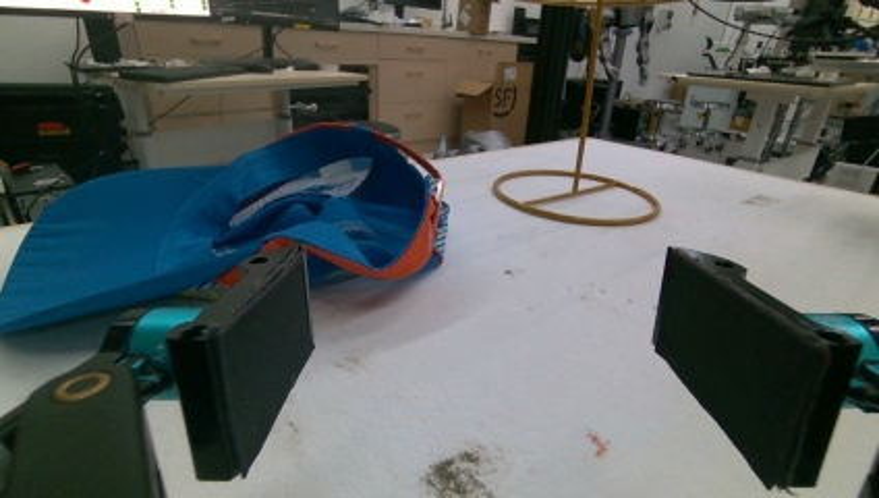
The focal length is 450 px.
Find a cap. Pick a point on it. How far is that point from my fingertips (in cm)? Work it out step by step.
Where the fingertips would meet: at (478, 278), depth ≈ 11.4 cm
Cap: at (258, 223), depth ≈ 28.5 cm
Ahead = object depth - fingertip depth = 28.5 - 11.4 = 17.1 cm
Right of the fingertips ≈ -12.5 cm
Down from the fingertips ≈ -2.4 cm
Distance = √(ahead² + right² + down²) = √(17.1² + (-12.5)² + (-2.4)²) = 21.3 cm
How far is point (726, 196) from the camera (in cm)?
48.3
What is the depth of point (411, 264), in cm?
25.0
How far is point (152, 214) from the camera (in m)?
0.289
